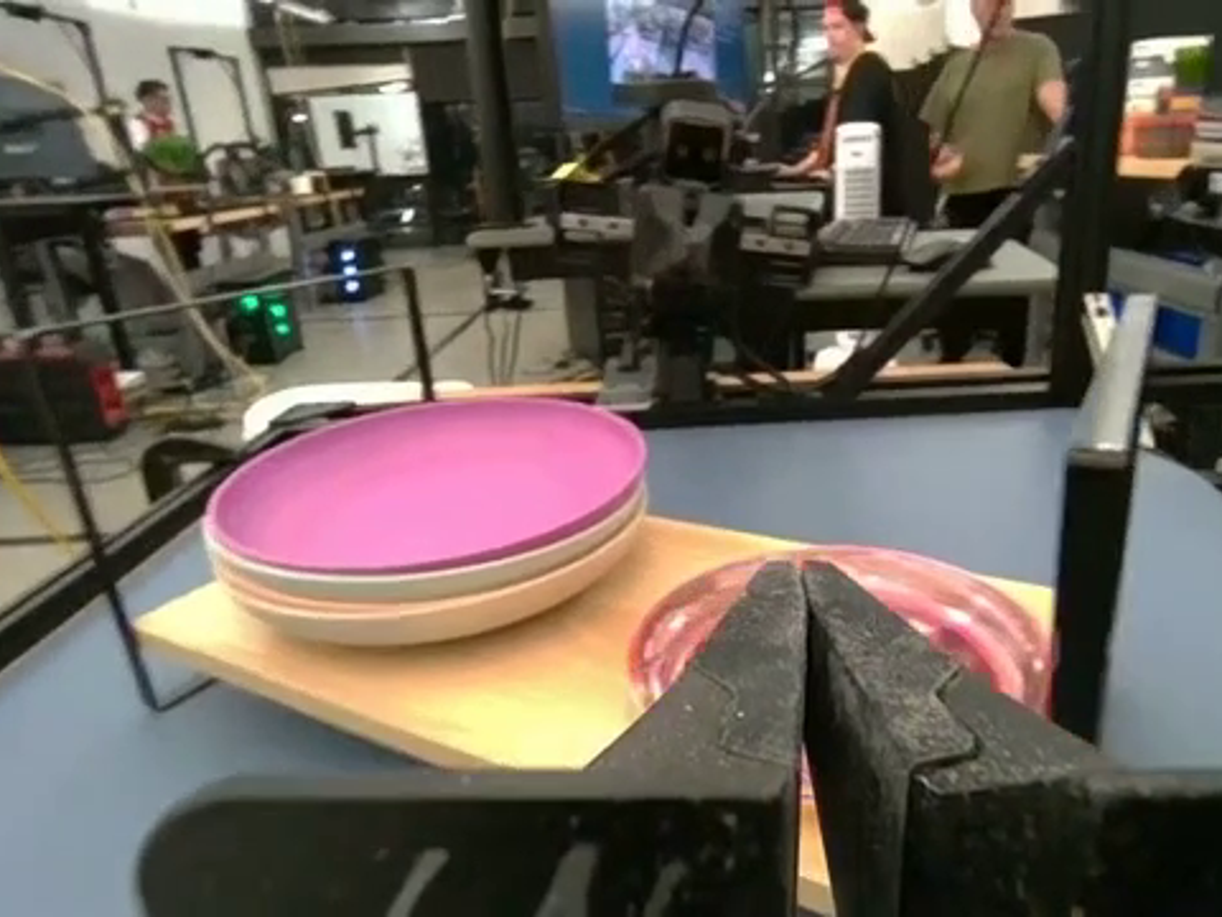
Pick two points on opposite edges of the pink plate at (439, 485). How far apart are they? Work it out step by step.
Actual size ~ 19.5 cm
Edges: (206, 512), (641, 463)
Apparent size = sqrt((641 - 206)**2 + (512 - 463)**2) = 438 px
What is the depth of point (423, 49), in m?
4.43
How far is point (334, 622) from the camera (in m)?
0.31
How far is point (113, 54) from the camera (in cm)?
392.8
